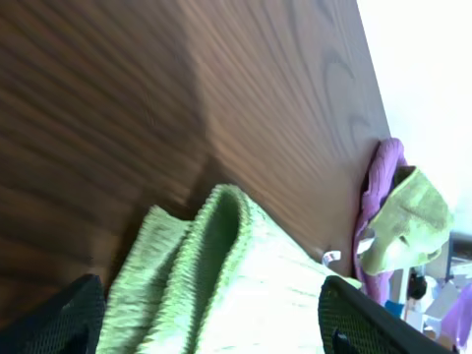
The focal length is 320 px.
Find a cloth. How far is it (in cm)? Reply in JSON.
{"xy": [412, 222], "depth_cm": 41.3}
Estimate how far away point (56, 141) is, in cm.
9.3
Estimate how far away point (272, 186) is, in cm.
21.0
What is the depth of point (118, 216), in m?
0.114
